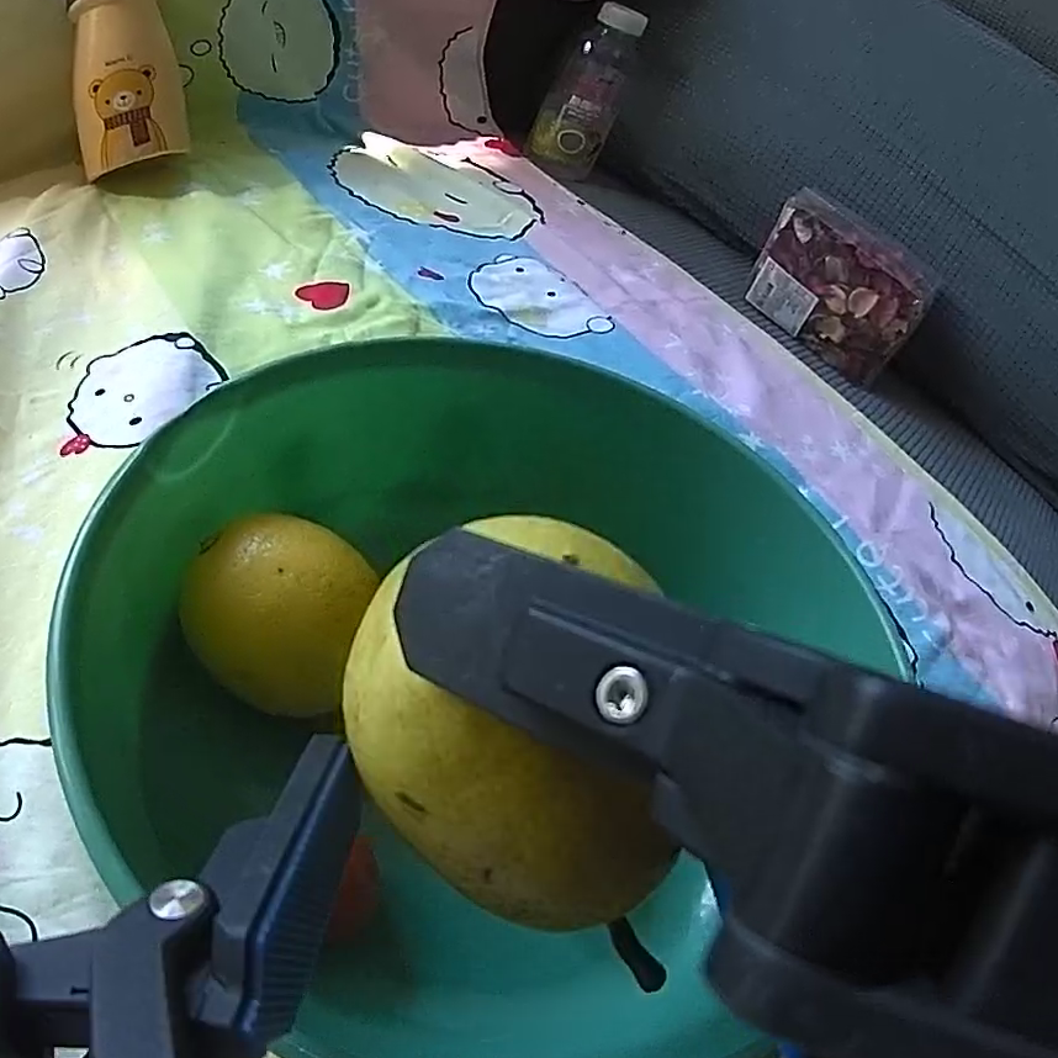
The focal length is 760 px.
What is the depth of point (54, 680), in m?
0.115
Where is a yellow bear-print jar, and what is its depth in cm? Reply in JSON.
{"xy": [125, 61], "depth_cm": 30.6}
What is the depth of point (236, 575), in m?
0.174
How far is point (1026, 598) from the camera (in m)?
0.392
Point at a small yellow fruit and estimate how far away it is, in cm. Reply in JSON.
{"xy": [275, 594], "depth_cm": 17.4}
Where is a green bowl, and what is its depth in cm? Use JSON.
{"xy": [460, 1011], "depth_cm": 16.1}
